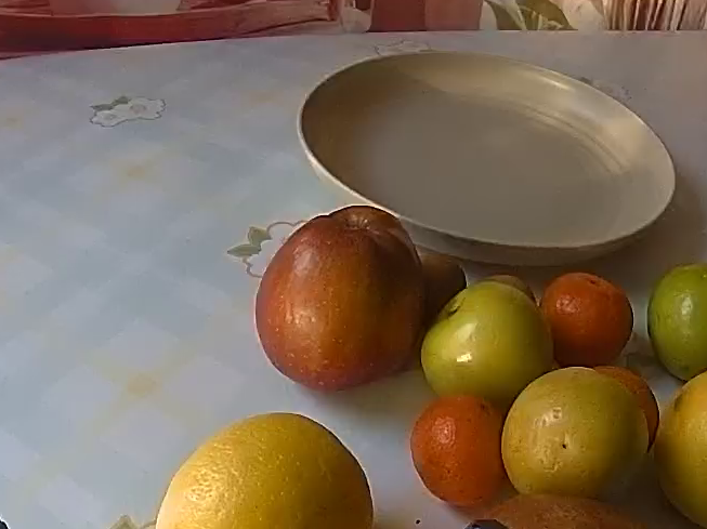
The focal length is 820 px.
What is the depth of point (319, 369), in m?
0.263
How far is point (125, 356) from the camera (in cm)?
30.1
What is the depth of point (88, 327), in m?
0.314
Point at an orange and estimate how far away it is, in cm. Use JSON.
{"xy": [456, 437], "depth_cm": 23.4}
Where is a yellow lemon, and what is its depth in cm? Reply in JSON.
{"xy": [576, 427], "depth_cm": 20.7}
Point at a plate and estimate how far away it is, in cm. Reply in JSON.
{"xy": [498, 159], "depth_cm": 38.7}
